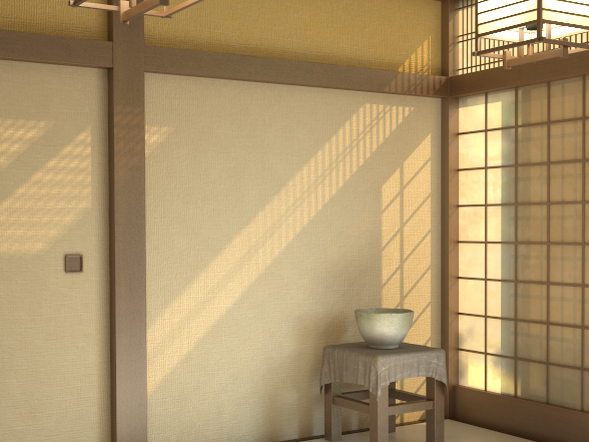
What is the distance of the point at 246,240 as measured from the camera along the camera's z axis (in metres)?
5.42

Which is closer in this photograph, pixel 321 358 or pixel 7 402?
pixel 7 402

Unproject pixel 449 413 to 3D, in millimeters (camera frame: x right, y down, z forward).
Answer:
(1073, 1341, 6269)

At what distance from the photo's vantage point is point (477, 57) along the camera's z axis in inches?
244

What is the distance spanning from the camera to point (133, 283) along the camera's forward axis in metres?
4.91

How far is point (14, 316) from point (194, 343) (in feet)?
3.63

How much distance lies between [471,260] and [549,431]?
1.25 m

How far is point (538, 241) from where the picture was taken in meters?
5.76

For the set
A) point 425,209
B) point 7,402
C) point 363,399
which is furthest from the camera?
point 425,209

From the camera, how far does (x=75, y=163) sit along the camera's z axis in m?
4.80

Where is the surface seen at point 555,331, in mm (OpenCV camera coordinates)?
(1608, 685, 5650)

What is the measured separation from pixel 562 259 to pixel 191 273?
2278mm

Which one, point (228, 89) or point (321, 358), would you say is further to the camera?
point (321, 358)

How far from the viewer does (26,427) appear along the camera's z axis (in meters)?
4.62

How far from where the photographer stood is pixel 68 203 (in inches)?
188

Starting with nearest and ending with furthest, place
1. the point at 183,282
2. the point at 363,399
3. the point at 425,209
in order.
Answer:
the point at 183,282 → the point at 363,399 → the point at 425,209

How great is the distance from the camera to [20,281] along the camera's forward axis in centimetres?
461

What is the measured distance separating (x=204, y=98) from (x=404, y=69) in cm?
157

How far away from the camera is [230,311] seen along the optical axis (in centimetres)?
535

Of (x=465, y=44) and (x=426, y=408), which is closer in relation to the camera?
(x=426, y=408)

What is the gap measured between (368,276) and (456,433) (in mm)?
1153

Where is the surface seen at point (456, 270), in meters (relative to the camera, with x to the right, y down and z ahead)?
(1.12, 0.34, 6.31)

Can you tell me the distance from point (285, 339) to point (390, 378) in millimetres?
738
